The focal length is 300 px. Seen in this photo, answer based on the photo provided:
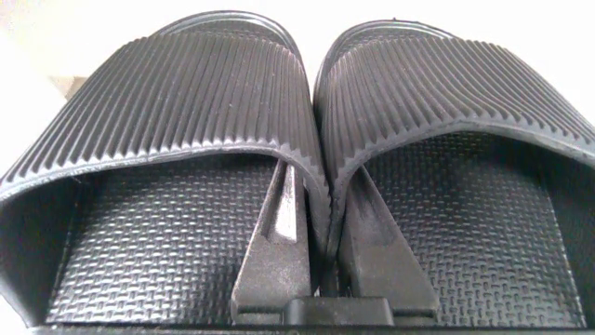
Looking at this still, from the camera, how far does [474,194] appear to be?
0.375 feet

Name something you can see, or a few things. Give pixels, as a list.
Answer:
- black slippers [214, 102]
